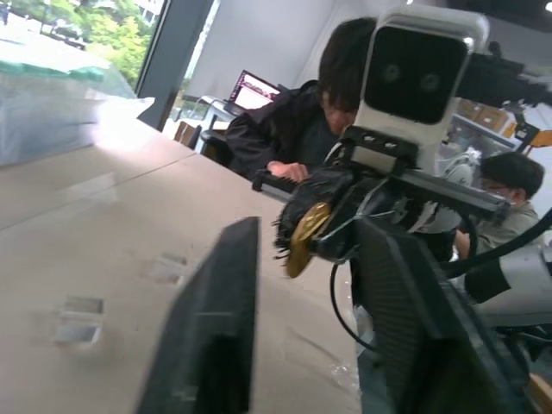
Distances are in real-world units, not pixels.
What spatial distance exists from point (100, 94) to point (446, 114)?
18.83 inches

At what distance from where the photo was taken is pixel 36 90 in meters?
0.378

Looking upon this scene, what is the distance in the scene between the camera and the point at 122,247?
0.355 m

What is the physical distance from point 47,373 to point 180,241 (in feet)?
0.682

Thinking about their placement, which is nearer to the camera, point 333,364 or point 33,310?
point 33,310

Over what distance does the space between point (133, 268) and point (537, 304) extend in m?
0.368

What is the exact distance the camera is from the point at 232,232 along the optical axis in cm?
8.7

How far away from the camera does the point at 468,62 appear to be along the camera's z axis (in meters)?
0.149

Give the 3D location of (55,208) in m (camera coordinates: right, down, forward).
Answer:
(-0.241, 0.003, 0.364)

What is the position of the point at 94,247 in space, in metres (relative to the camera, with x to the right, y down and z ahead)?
(-0.184, 0.042, 0.337)

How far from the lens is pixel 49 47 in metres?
0.441

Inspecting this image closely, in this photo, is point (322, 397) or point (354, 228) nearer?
point (354, 228)

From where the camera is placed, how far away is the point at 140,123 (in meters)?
0.724

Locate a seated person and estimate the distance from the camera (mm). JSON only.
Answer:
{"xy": [294, 128], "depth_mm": 996}

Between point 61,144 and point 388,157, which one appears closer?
point 388,157

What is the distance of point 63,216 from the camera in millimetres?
358

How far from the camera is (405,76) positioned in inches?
6.19

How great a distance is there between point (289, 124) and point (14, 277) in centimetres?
82.7
